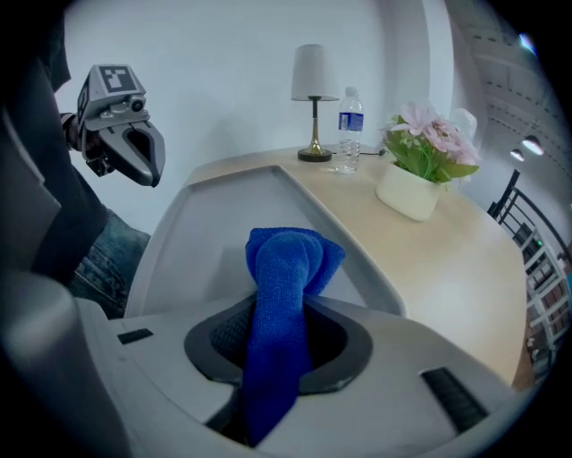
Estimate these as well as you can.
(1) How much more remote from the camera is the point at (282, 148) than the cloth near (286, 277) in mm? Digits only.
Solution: 551
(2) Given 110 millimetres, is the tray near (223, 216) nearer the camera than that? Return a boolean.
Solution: False
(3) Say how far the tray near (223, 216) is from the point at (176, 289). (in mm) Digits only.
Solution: 135
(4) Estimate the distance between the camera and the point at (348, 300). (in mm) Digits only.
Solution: 109
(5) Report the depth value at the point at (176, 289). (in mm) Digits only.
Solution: 125
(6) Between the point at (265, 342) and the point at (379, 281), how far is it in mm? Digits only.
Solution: 111
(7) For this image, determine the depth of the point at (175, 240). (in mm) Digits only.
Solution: 187
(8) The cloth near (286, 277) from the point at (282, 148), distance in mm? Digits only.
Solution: 709
